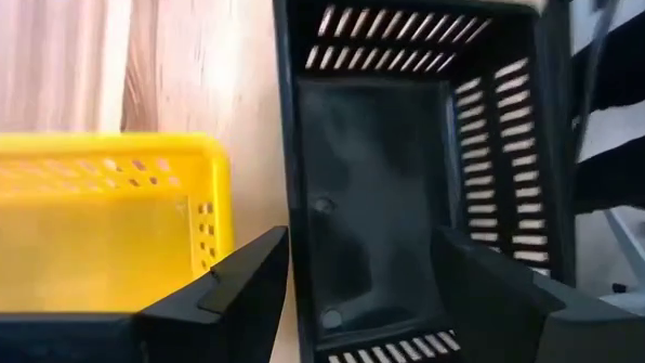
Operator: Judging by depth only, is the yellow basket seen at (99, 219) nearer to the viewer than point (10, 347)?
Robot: no
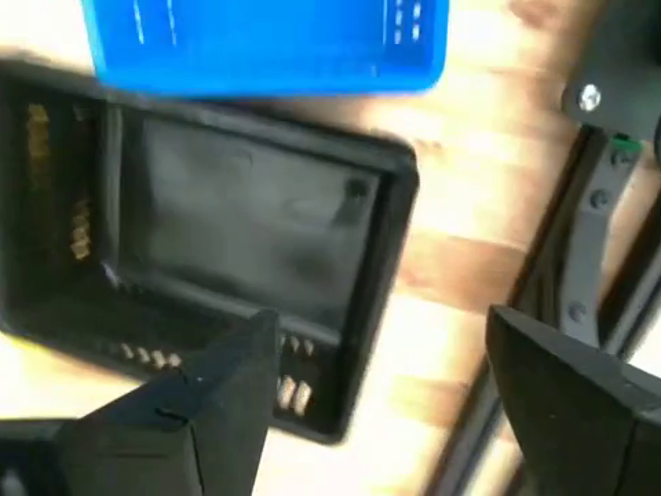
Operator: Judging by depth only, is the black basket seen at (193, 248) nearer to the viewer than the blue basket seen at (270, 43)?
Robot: no
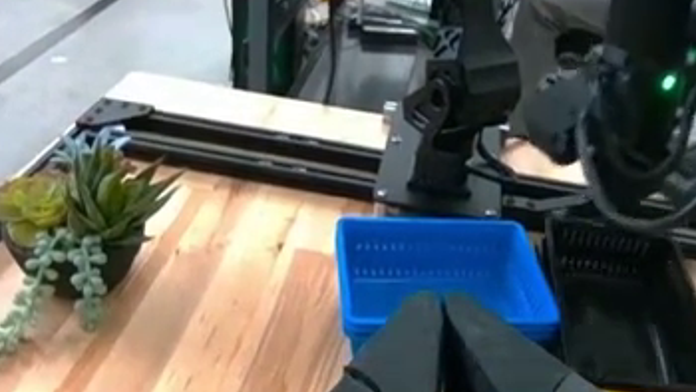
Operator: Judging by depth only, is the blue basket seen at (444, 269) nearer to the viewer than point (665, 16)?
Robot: no
